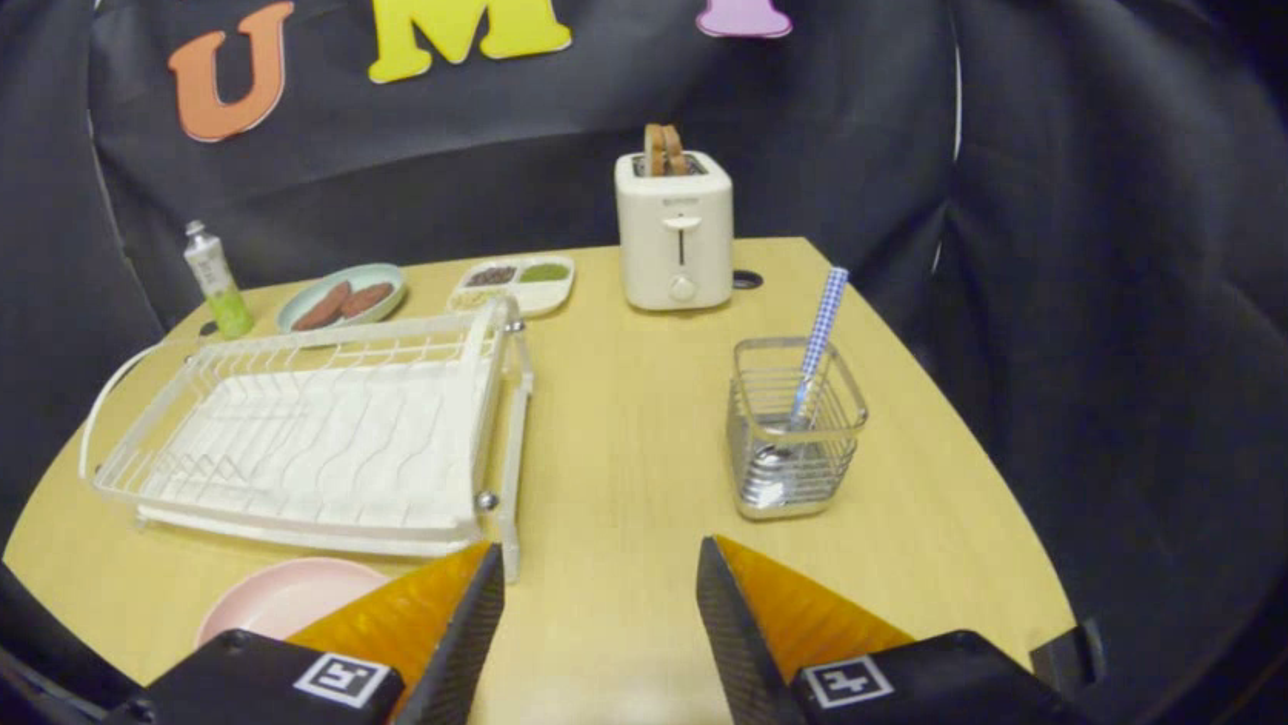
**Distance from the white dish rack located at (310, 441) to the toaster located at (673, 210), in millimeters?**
440 mm

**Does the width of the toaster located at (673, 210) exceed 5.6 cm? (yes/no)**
Yes

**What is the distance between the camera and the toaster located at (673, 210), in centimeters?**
48.1 cm

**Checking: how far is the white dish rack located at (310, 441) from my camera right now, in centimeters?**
39.8 cm

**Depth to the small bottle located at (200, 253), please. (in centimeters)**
51.3 cm

